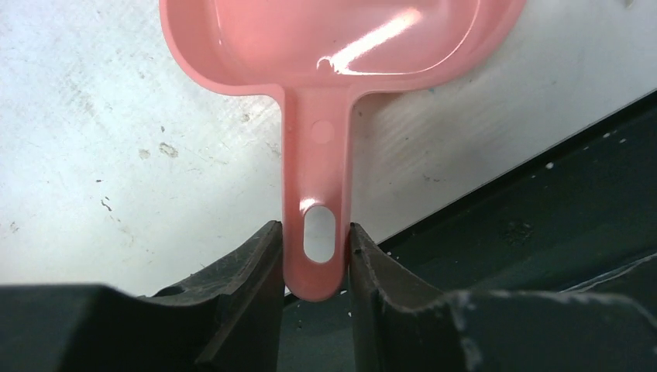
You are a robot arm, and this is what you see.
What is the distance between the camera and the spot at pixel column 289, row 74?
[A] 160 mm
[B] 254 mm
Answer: A
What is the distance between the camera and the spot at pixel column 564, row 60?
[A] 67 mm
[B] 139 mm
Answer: B
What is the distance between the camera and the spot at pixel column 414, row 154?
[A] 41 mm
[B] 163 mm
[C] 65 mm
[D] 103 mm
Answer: B
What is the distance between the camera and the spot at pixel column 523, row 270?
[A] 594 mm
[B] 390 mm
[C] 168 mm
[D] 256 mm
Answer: C
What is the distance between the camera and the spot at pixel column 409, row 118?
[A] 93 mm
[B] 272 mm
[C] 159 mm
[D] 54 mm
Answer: C
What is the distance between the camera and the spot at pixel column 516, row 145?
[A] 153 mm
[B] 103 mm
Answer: A
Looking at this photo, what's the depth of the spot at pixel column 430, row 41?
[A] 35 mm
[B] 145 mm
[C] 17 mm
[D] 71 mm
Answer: B
